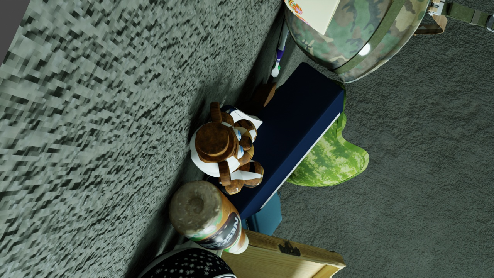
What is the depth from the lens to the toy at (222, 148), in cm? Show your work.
Edges: (227, 112), (227, 194)
True size parallel to the image plane ≈ 8.0 cm
Size in the image = 194 - 112 = 82 px
Focal length ≈ 350 px
Depth = focal length · true size / size in the image = 350 · 8.0 / 82 = 34.1 cm
